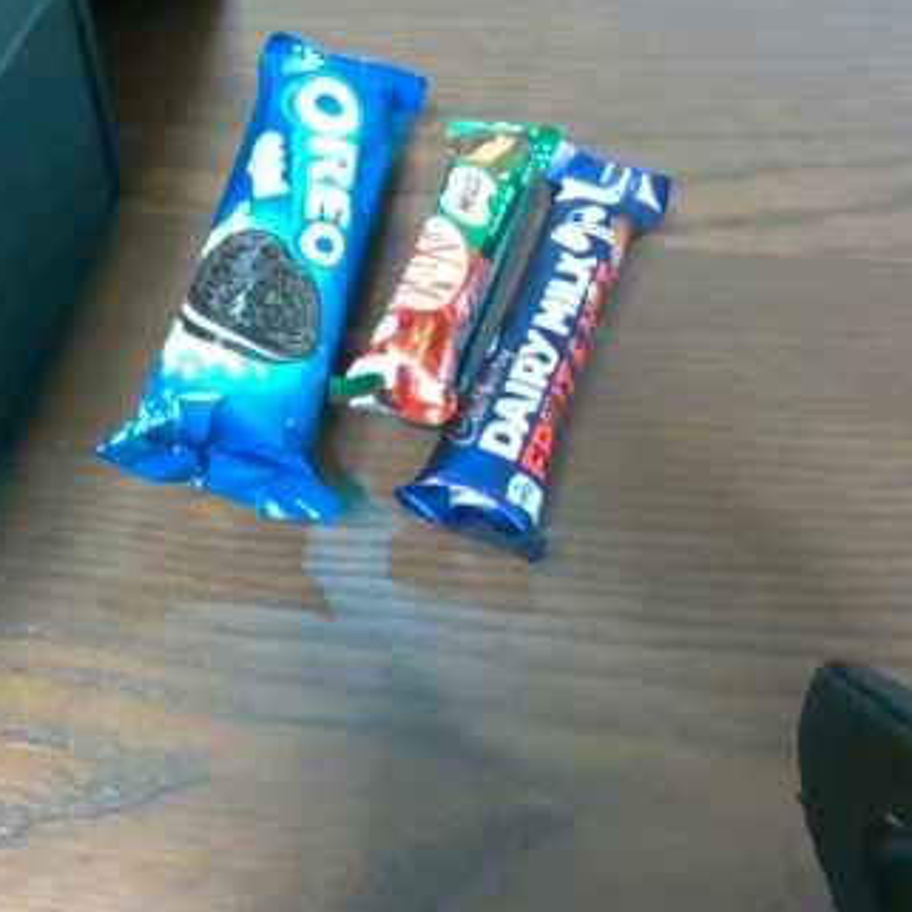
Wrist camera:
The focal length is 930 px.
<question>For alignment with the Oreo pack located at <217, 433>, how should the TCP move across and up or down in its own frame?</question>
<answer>Left: 2.9 cm, then down: 2.4 cm.</answer>
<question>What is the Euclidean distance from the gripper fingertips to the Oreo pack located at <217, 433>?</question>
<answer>Approximately 12.5 cm.</answer>
